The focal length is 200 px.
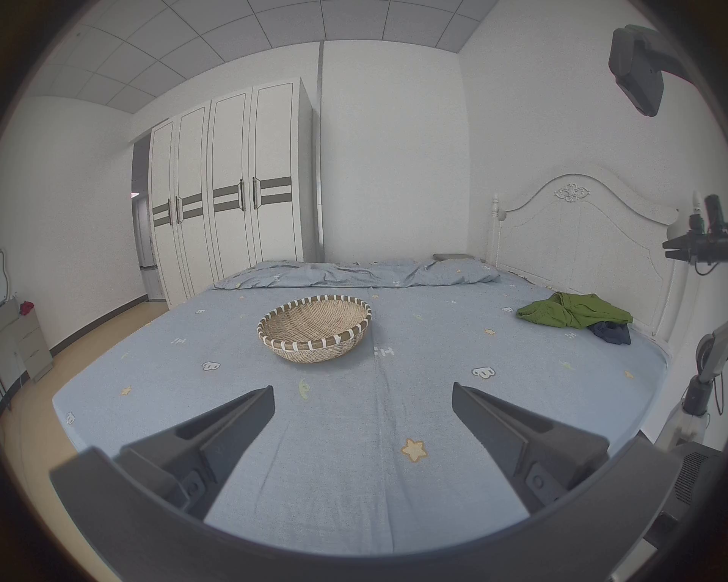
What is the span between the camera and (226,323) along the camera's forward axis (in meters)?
0.577

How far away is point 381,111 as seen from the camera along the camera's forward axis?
59.71 inches

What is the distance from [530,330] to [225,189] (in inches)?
77.41

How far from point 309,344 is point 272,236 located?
1282 mm

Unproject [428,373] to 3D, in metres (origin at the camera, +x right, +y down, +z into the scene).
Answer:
(0.132, 0.168, 0.375)

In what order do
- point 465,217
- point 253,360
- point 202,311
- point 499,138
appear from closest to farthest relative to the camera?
1. point 253,360
2. point 202,311
3. point 499,138
4. point 465,217

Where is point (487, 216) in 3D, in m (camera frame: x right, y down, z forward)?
(1.109, -0.679, 1.528)

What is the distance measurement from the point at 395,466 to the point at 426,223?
79.42 inches

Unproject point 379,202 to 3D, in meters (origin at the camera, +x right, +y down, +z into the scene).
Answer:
(0.152, -0.868, 1.816)

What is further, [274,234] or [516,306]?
[274,234]

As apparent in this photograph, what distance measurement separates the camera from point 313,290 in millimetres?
898

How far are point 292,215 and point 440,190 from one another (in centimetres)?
145.1

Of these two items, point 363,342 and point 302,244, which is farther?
point 302,244

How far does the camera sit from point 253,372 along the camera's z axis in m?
0.368

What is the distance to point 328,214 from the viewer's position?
1.828 metres

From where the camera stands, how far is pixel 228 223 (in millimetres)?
1303

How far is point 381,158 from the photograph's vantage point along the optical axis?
1.682 metres

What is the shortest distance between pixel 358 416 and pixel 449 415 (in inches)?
5.84

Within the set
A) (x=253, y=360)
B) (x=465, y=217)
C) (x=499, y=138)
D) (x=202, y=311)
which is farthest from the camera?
(x=465, y=217)

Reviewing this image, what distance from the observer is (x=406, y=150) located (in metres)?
1.659

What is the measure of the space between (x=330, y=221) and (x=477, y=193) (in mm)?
1477

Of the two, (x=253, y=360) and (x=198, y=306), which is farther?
(x=198, y=306)

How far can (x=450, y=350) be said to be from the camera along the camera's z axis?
17.54 inches
